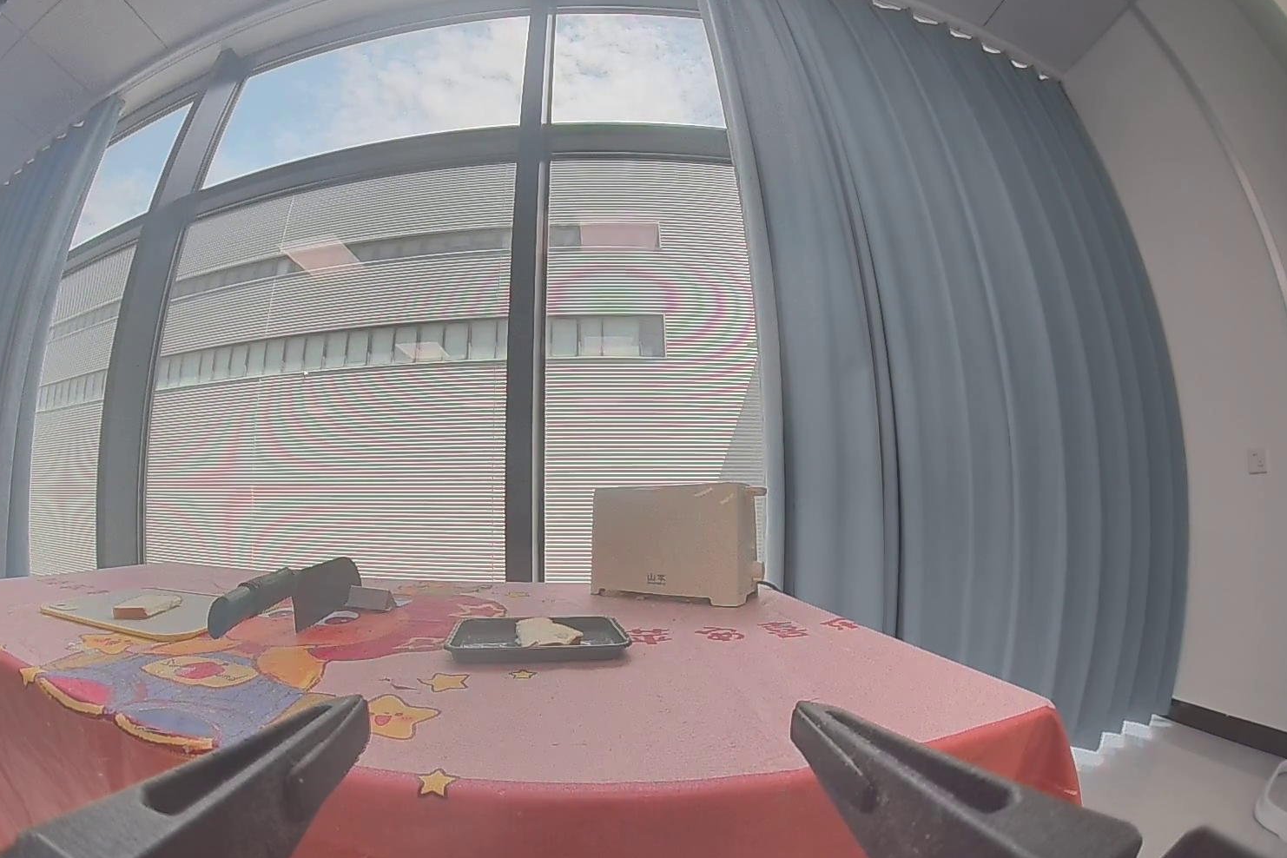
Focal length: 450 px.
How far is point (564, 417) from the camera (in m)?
1.109
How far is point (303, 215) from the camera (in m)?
1.202
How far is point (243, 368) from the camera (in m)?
1.190
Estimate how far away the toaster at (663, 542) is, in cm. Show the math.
Real span ~ 22.9 cm
Endpoints: (592, 540), (755, 545)
Span in pixels = sqrt((755 - 592)**2 + (545 - 540)**2) = 163 px
Distance = focal length * real span / span in pixels = 450 * 22.9 / 163 = 63.2 cm
